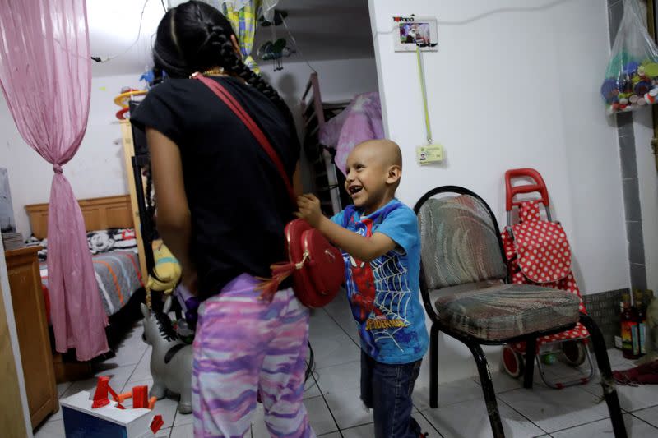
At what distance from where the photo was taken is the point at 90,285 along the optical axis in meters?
2.20

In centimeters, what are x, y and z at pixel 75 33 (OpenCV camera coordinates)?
(-129, -94, 201)

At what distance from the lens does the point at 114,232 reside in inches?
173

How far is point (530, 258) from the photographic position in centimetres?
173

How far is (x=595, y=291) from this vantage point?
78.9 inches

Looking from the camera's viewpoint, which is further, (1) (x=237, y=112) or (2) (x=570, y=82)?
(2) (x=570, y=82)

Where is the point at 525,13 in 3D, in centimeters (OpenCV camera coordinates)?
(94, -98, 190)

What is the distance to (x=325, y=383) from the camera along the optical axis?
6.56ft

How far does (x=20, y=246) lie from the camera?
213cm

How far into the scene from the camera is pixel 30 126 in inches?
82.4

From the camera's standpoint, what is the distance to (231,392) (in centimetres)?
73

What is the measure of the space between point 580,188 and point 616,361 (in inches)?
33.3

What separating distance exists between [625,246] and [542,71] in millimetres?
990

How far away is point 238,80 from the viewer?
2.62ft

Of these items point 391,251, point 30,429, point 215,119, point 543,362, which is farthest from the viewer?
point 543,362

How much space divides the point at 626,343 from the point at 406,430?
1.47 metres

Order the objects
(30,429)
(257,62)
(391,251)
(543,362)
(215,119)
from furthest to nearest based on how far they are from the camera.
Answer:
(257,62)
(543,362)
(30,429)
(391,251)
(215,119)

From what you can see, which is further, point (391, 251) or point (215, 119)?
point (391, 251)

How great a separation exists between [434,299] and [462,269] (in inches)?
11.3

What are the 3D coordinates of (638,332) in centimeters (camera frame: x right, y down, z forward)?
(148, 54, 189)

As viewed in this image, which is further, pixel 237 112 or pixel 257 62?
pixel 257 62

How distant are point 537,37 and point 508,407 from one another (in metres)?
1.69

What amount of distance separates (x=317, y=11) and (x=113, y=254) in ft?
9.73
